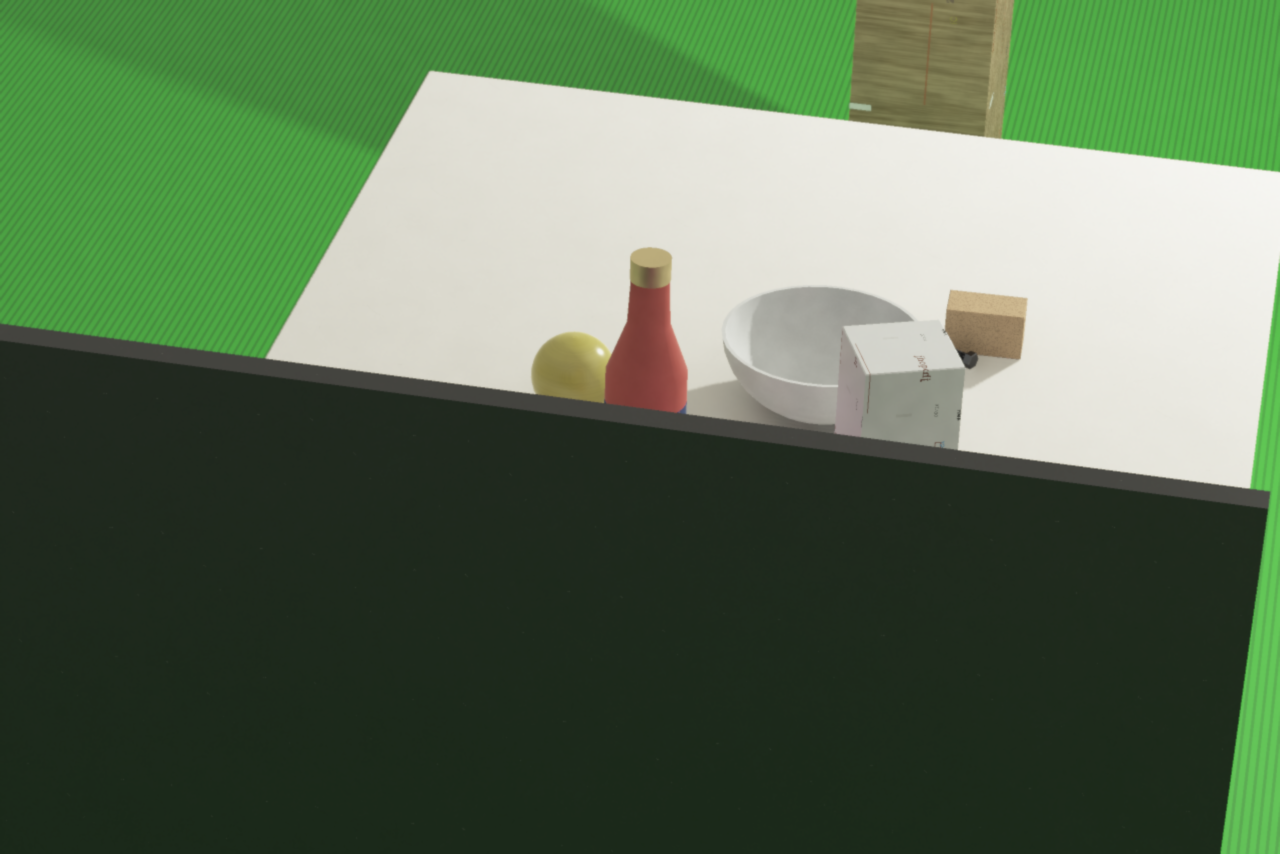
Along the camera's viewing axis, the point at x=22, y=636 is 2.50 metres out.
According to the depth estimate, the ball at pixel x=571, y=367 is 2.97 metres from the camera.
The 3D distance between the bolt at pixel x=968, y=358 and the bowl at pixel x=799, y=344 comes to 0.14 metres.
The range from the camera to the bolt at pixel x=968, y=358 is 3.09 metres.
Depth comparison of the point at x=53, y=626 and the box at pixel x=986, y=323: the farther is the box at pixel x=986, y=323.
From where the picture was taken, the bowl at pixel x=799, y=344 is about 3.09 metres away.
